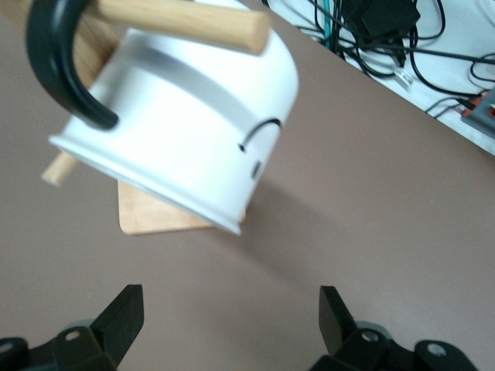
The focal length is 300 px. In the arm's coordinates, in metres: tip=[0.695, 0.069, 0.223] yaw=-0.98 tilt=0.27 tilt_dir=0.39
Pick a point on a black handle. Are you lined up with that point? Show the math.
Black handle: pixel (54, 18)
Spot straight below the gripper: (233, 268)
Gap right in the picture: about -0.046 m
Gap up in the picture: about 0.093 m
Picture right, in the arm's axes = (cos(yaw), sin(yaw)) = (cos(-0.98), sin(-0.98)) = (0.557, -0.830)
Picture up, in the arm's axes = (-sin(yaw), cos(yaw)) = (0.830, 0.557)
Move = gap right * picture right + gap up * picture up = -0.046 * (0.557, -0.830) + 0.093 * (0.830, 0.557) = (0.052, 0.090) m
Goal = tip + move = (0.695, 0.069) + (0.052, 0.090) = (0.747, 0.159) m
Distance to move = sqrt(0.052^2 + 0.090^2) = 0.104 m
Lined up (within 0.02 m)? 0.104 >= 0.02, so no
